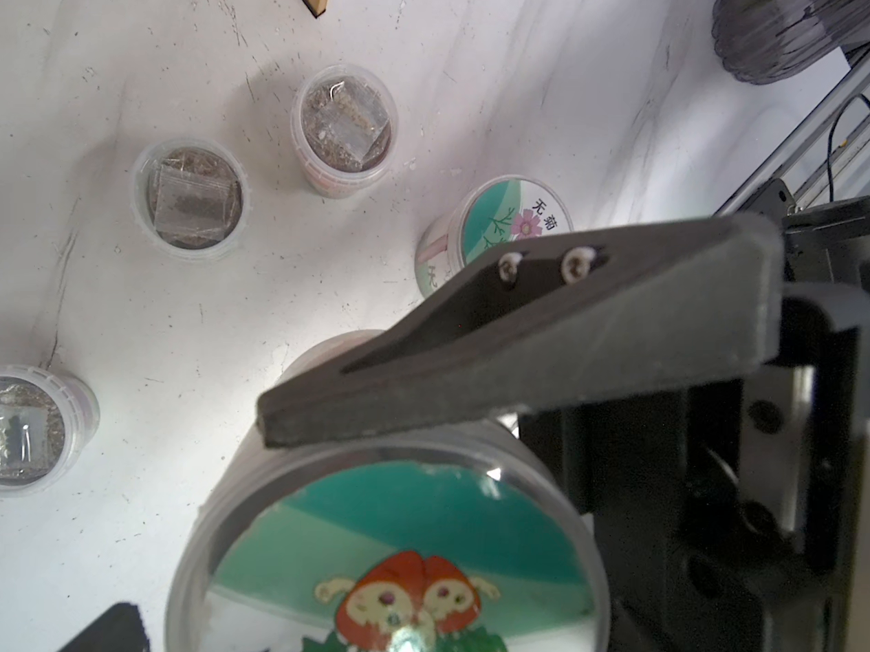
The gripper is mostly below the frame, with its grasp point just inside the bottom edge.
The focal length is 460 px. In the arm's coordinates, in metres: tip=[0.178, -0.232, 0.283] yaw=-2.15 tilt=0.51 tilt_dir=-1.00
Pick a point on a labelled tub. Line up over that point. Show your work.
Labelled tub: at (498, 225)
Going straight down, the gripper lands at: (377, 629)
Gap right in the picture ≈ 0.119 m
Gap up in the picture ≈ 0.132 m
Picture right, in the arm's axes = (cos(yaw), sin(yaw)) = (cos(-2.15), sin(-2.15)) = (-0.547, -0.837)
Picture up, in the arm's axes = (-sin(yaw), cos(yaw)) = (0.837, -0.547)
Move = gap right × picture right + gap up × picture up = 0.119 × (-0.547, -0.837) + 0.132 × (0.837, -0.547) = (0.045, -0.172) m
New position = tip + move = (0.178, -0.232) + (0.045, -0.172) = (0.223, -0.404) m
Distance to move = √(0.045² + (-0.172)²) = 0.178 m
Lined up before moving (within 0.02 m)? 0.178 ≥ 0.02, so no
